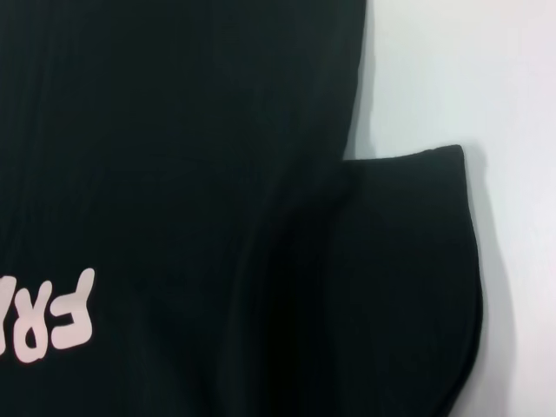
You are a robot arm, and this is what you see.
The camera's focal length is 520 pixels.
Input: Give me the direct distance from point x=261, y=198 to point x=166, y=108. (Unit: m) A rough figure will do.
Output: approx. 0.11 m
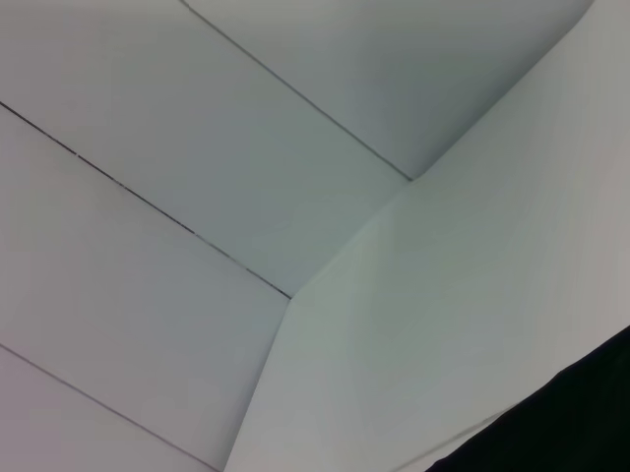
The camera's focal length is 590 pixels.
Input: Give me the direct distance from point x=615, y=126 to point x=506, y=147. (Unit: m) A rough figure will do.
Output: approx. 0.20 m
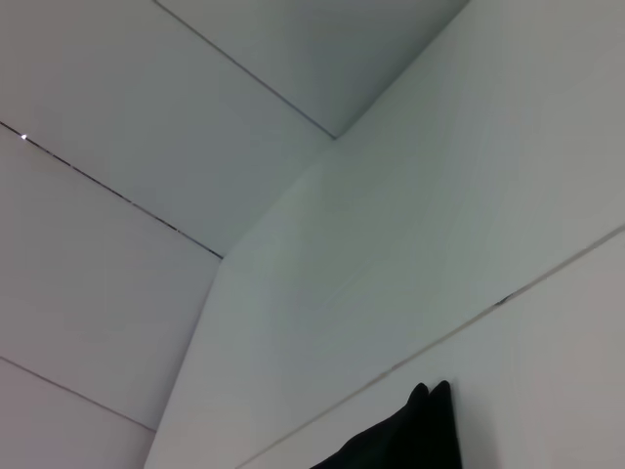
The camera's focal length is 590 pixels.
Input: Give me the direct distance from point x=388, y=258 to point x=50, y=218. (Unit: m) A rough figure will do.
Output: approx. 0.72 m
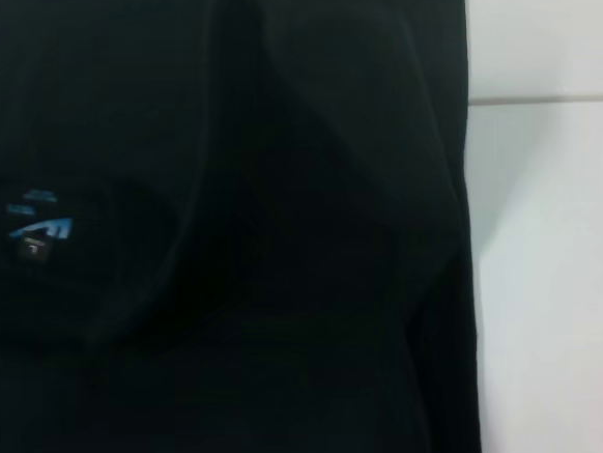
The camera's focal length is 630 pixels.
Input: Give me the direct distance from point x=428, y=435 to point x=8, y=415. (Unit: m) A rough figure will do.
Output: approx. 0.19 m
